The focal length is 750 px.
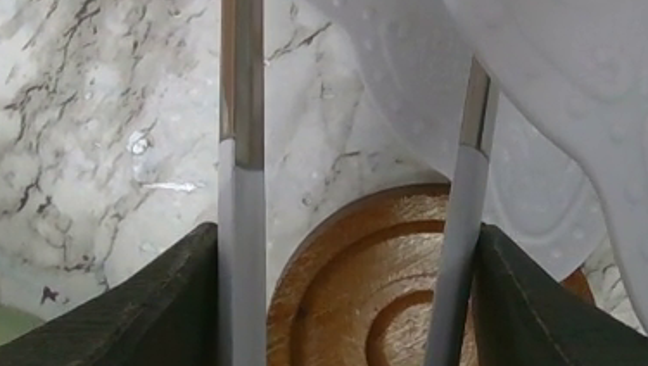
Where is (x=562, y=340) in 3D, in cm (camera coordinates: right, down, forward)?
(2.8, 1.9, 8.7)

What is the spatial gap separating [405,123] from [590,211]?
6.2 cm

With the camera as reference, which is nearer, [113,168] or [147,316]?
[147,316]

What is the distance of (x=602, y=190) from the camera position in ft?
0.289

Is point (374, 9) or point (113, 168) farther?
point (113, 168)

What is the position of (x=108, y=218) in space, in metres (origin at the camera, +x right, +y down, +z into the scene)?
(-0.070, 0.011, 0.252)

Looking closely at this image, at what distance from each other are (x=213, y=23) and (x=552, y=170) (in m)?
0.113

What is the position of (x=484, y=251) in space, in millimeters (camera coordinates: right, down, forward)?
(28, 12, 129)

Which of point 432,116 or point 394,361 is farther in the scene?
point 394,361

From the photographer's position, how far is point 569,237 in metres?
0.220

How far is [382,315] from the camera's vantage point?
0.245 metres

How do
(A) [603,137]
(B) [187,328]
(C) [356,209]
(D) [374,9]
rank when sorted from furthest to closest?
(C) [356,209]
(D) [374,9]
(B) [187,328]
(A) [603,137]

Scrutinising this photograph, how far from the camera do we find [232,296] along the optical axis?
13.6 cm

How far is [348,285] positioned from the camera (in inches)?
9.51

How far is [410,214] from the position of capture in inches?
9.25

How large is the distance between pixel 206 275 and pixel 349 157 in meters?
0.118

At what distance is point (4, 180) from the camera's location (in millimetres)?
251

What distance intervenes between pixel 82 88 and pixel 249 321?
134mm

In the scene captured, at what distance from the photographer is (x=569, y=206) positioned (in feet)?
0.727

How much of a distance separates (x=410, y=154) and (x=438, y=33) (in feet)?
0.135

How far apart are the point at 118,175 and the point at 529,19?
18.6cm

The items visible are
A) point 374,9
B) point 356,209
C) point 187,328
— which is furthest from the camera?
point 356,209

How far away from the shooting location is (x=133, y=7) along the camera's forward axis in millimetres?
234
